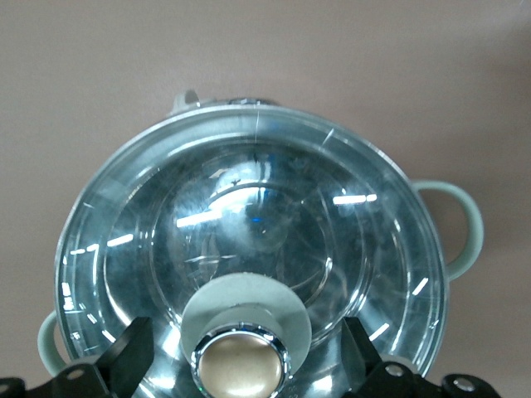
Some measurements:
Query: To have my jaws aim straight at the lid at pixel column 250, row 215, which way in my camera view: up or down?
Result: Up.
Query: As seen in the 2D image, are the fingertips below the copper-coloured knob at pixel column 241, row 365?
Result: No.
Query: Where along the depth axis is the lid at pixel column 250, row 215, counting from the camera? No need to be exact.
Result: Approx. 21 cm.
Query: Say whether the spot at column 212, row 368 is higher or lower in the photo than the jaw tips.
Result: Lower.
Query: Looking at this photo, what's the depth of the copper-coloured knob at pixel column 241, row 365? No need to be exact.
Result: Approx. 14 cm.
